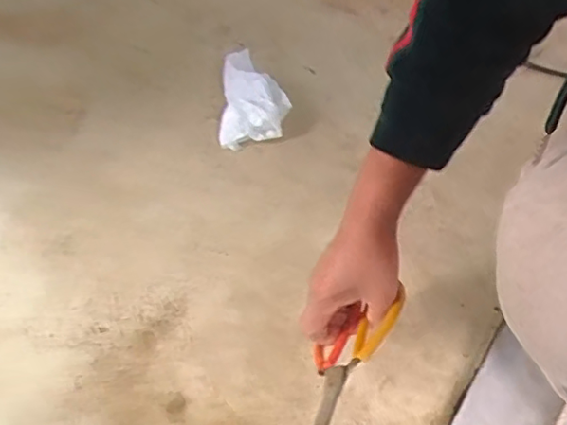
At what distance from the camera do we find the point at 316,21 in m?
0.97

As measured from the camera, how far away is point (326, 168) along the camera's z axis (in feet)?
2.62

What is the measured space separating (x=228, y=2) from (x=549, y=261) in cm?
87.3

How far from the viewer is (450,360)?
2.007 ft

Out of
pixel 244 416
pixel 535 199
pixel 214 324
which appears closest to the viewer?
pixel 535 199

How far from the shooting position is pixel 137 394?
24.37 inches

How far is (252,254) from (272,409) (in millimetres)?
193

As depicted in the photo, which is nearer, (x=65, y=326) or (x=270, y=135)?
(x=65, y=326)

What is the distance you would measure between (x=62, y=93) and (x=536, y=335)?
30.56 inches

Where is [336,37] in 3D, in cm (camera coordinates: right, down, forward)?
(8.4, -27.3, 94.9)

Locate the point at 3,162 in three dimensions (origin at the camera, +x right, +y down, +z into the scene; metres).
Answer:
(-0.357, -0.062, 0.815)

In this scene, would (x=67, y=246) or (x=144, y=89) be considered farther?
(x=144, y=89)

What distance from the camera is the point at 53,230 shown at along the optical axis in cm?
75.5

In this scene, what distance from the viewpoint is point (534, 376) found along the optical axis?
1.934ft

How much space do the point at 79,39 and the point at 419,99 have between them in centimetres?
62.2

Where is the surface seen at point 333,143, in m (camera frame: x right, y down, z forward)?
(0.069, -0.094, 0.825)

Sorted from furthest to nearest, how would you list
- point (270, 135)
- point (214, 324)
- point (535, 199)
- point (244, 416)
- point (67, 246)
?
1. point (270, 135)
2. point (67, 246)
3. point (214, 324)
4. point (244, 416)
5. point (535, 199)

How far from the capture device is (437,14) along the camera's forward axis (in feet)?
1.49

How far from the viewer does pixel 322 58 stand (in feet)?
3.04

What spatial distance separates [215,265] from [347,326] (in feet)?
0.68

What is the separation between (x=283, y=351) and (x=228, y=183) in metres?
0.24

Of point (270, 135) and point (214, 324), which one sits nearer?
point (214, 324)

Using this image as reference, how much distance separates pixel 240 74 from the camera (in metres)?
0.83
